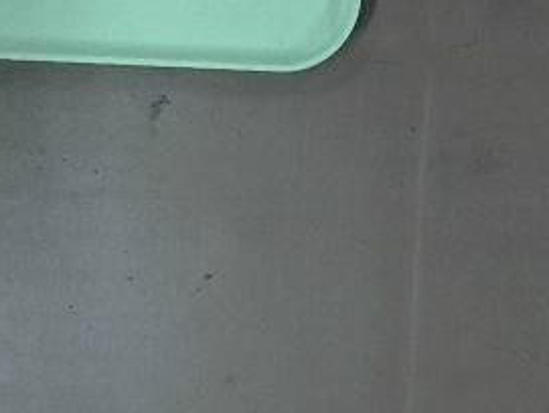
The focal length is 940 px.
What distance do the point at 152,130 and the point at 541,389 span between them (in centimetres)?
22.2

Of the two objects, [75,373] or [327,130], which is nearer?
[327,130]

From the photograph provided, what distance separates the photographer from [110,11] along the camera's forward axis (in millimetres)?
431

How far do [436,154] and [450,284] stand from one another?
0.062m

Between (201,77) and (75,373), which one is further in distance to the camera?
(75,373)

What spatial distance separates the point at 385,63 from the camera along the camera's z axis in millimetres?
424

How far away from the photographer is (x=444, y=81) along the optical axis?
42.2 cm

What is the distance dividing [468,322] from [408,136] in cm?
9.4

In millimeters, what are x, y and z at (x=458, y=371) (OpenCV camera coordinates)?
(89, 80, 445)

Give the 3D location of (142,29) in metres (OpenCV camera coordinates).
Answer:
(-0.058, -0.080, 0.431)

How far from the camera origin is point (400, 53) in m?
0.422

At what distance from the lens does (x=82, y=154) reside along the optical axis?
44.6 cm

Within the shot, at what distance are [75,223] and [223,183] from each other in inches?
2.85

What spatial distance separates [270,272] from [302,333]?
1.32 inches

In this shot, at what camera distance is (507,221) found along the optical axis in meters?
0.430

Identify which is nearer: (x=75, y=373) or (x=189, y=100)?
(x=189, y=100)

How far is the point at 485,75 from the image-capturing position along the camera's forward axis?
42.0 cm

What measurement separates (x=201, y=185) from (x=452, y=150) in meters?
0.118

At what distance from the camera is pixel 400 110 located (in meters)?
0.427

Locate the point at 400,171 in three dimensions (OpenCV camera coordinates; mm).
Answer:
(58, -16, 431)

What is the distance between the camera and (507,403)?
44.5 centimetres
